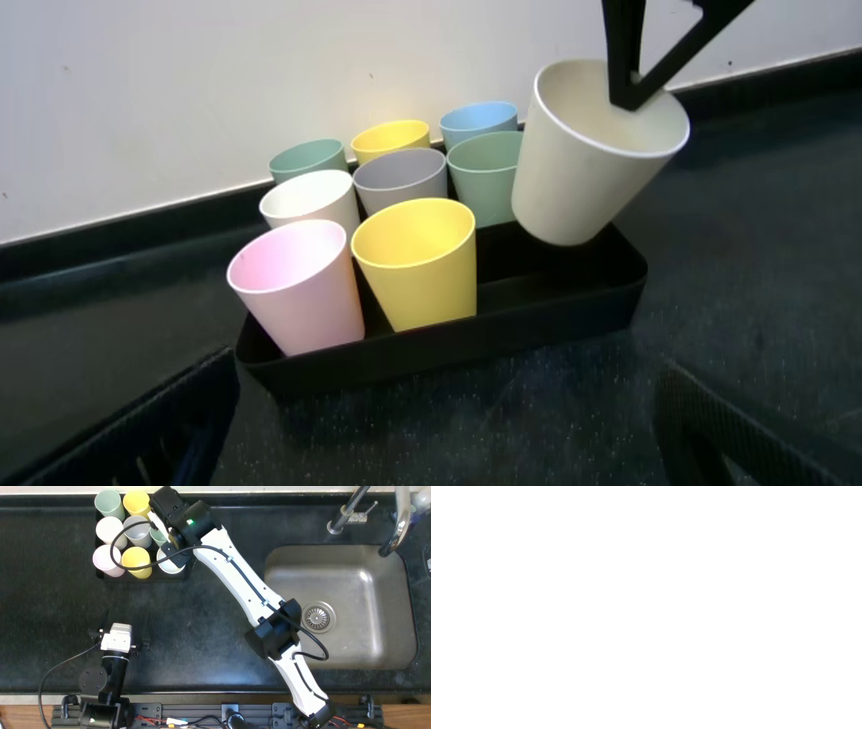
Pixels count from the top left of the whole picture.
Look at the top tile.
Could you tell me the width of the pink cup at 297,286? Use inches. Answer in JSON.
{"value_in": 2.6}
